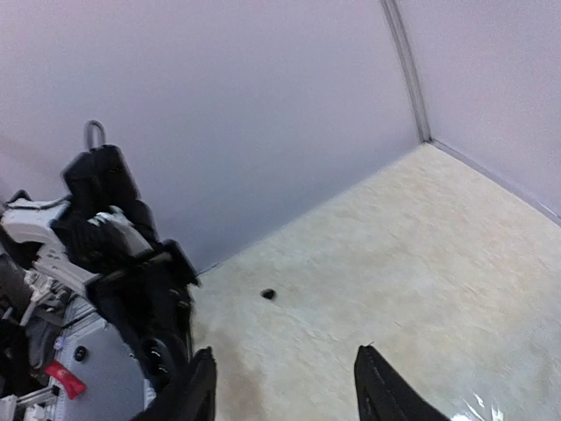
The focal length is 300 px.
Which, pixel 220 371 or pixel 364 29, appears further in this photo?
pixel 364 29

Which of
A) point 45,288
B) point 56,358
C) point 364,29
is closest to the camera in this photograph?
point 364,29

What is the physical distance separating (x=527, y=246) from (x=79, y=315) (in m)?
1.225

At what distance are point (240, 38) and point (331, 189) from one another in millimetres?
416

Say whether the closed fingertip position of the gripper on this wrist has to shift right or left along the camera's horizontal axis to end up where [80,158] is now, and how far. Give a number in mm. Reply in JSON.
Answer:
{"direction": "left", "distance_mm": 205}

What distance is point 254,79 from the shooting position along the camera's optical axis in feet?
1.841

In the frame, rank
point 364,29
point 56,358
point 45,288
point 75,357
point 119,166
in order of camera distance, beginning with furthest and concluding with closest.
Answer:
point 45,288, point 56,358, point 75,357, point 364,29, point 119,166

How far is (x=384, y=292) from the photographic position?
18.16 inches

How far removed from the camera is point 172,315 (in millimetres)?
214

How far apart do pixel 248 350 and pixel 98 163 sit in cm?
39.6

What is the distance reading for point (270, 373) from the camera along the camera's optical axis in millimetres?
438

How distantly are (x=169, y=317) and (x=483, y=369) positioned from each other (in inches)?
15.20

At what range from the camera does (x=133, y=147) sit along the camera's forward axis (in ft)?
1.836

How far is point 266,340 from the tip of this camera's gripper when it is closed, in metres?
0.437

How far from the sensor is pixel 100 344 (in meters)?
0.665

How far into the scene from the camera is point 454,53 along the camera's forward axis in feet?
1.496

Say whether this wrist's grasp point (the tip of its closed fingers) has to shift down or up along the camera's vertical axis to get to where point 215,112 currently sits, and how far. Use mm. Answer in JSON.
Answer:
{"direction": "up", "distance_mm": 247}

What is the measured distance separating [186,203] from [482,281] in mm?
606

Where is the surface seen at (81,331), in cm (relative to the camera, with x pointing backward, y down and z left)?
(-74.4, 38.4, 63.0)

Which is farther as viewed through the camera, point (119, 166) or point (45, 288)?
point (45, 288)

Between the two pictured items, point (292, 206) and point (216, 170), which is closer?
point (216, 170)

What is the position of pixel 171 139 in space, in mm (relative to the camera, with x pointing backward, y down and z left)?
(-575, -142, 226)

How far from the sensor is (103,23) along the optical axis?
1.368ft

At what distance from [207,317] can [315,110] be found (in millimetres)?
499

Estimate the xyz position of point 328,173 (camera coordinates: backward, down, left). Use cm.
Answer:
(-71.3, -8.7, -11.2)

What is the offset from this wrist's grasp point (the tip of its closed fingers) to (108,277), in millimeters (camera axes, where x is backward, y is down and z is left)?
(-135, 7, 153)

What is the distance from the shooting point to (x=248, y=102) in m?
0.581
